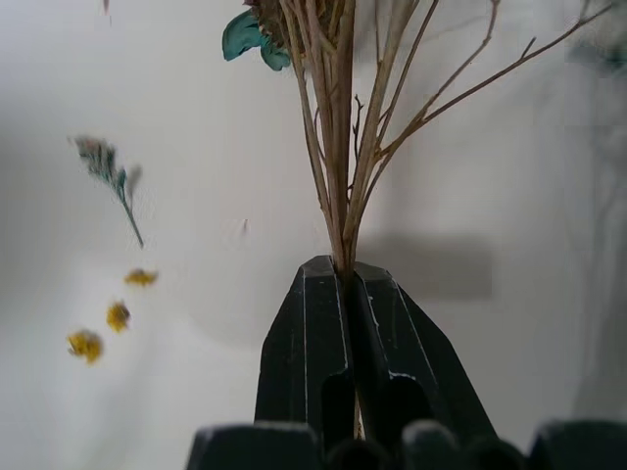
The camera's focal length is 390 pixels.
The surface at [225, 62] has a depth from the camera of 13.4 centimeters.
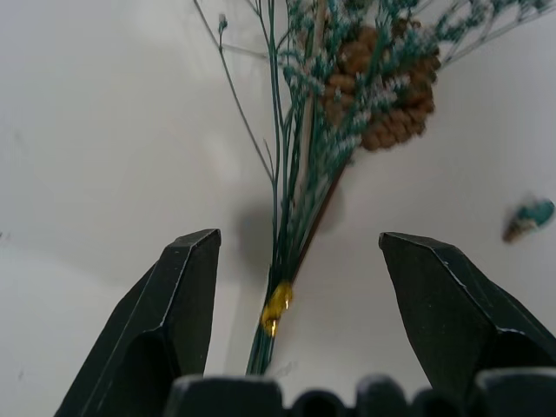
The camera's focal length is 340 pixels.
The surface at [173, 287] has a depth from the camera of 6.8 centimeters.
